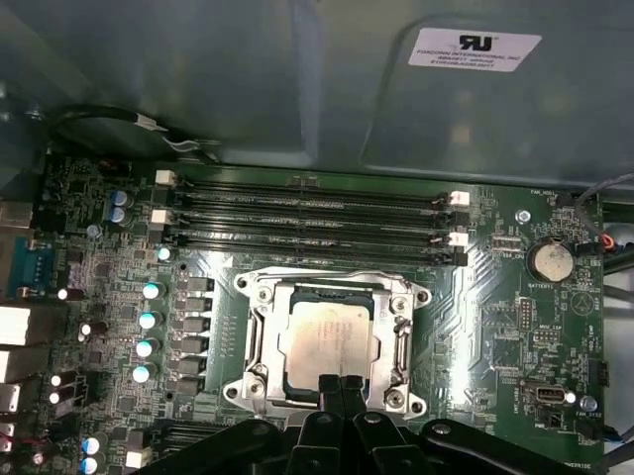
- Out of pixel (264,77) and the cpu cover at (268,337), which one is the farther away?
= cpu cover at (268,337)
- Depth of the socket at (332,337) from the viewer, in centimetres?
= 19.4
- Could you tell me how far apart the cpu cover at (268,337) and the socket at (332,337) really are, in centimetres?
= 3.2
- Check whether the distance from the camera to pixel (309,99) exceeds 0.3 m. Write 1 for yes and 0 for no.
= 0
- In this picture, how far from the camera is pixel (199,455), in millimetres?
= 93
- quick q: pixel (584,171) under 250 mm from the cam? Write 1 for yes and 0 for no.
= 1
